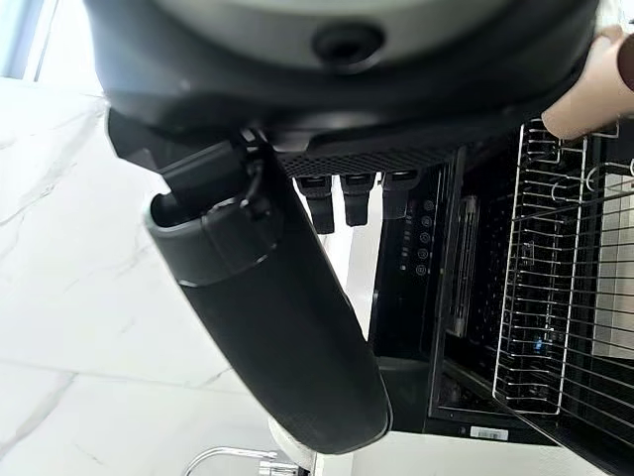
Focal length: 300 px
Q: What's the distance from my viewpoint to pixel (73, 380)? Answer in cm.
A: I'd estimate 55.5 cm.
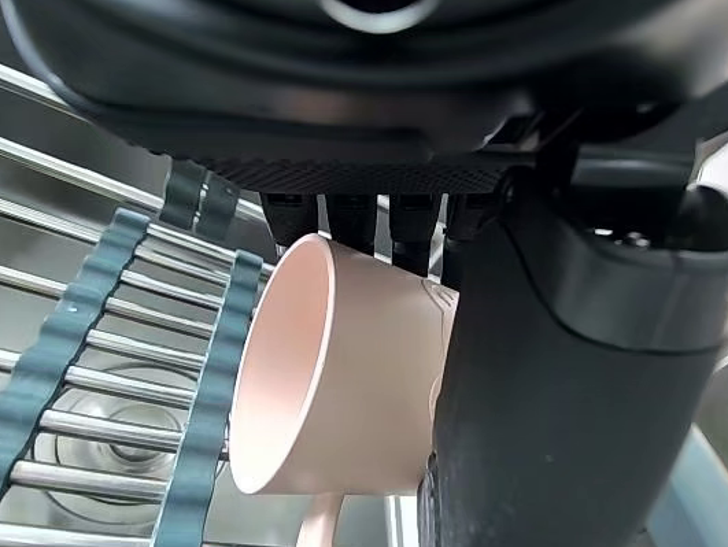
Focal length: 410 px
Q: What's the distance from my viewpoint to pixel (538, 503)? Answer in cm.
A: I'd estimate 6.5 cm.
